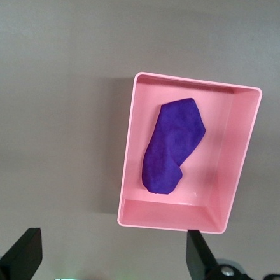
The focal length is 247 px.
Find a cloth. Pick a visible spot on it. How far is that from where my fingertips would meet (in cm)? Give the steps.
Where the fingertips would meet: at (117, 235), depth ~ 16.4 cm
Cloth: at (173, 145), depth ~ 55.6 cm
Forward = object depth - fingertip depth = 55.6 - 16.4 = 39.2 cm
Right of the fingertips ~ 10.1 cm
Down from the fingertips ~ -6.1 cm
Distance = sqrt(forward**2 + right**2 + down**2) = sqrt(39.2**2 + 10.1**2 + (-6.1)**2) = 40.9 cm
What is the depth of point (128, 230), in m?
0.65
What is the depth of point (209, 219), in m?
0.58
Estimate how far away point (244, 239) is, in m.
0.67
